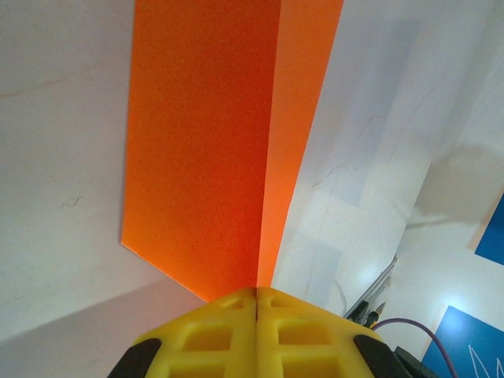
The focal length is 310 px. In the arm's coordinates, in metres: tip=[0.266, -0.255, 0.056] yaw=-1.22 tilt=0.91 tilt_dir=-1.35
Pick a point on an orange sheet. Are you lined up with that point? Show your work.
Orange sheet: at (205, 72)
Where the gripper would land if it went straight down: (230, 286)
Offset right in the picture ~ 0.008 m, after correcting for the viewing angle (in raw pixels, the point is left of the landing spot)
Offset up in the picture ~ 0.063 m
Picture right, in the arm's axes = (cos(yaw), sin(yaw)) = (cos(-1.22), sin(-1.22)) = (0.344, -0.939)
Picture up, in the arm's axes = (-sin(yaw), cos(yaw)) = (0.939, 0.344)
Move = offset right * picture right + offset up * picture up = 0.008 * (0.344, -0.939) + 0.063 * (0.939, 0.344) = (0.062, 0.014) m
Goal = tip + move = (0.266, -0.255) + (0.062, 0.014) = (0.328, -0.241) m
Distance to move = sqrt(0.062**2 + 0.014**2) = 0.064 m
Lined up (within 0.02 m)? 0.064 >= 0.02, so no
